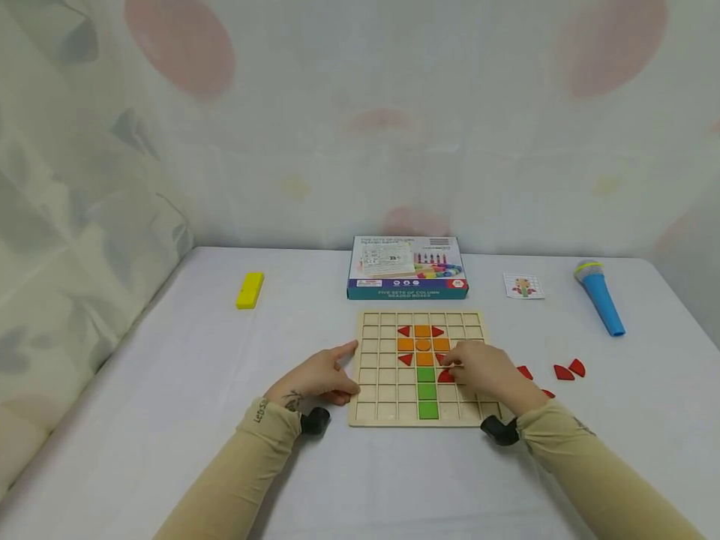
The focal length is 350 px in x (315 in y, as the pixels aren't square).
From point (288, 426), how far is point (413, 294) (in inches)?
13.09

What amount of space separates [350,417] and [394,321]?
0.633 ft

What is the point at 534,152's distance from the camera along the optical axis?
60.3 cm

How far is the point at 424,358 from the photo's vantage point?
0.562 meters

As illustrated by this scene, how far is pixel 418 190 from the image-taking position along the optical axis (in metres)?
0.697

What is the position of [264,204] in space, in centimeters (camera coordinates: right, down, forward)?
(-19.6, -15.0, 75.4)

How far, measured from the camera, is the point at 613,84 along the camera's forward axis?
1.680 ft

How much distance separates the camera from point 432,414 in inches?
19.41

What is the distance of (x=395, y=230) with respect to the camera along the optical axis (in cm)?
78.1

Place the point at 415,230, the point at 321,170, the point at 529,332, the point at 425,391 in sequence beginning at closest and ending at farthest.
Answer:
the point at 425,391
the point at 529,332
the point at 321,170
the point at 415,230

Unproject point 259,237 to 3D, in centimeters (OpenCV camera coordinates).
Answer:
(-22.3, -8.1, 82.3)

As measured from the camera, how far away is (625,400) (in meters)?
0.474

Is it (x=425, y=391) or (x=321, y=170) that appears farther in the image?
(x=321, y=170)

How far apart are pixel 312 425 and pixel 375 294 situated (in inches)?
10.56

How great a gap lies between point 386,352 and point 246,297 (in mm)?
297

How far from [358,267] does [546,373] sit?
39.1cm

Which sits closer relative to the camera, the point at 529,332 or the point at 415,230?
the point at 529,332

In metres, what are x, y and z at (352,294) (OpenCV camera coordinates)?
(-0.013, 0.051, 0.665)

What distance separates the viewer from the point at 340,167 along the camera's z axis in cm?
67.6

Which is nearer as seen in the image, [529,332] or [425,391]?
[425,391]

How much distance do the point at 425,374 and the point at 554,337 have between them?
0.243 metres

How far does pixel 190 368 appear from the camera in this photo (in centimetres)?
59.6

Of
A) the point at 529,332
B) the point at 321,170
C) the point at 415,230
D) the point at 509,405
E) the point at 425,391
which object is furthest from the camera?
the point at 415,230
